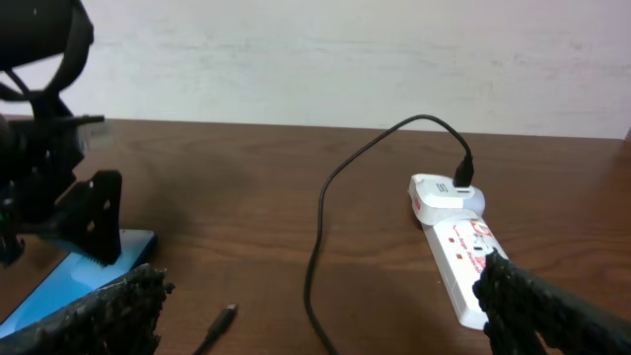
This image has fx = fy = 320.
Operator: Say the depth of pixel [518, 159]. Measure in millimetres.
Robot: 512 mm
Operator: How far off is pixel [388, 19] from whoever took this picture? Measure in millimetres.
Robot: 515 mm
Operator: Estimate how far from the lens pixel [528, 86] is. Measure in millimetres.
Robot: 558 mm
Operator: Please compute the straight-line distance between pixel [269, 82] and pixel [388, 19]. Measure in millimetres.
Robot: 226 mm
Operator: Between pixel [269, 82] and pixel [124, 324], which is at greater depth?
Robot: pixel [269, 82]
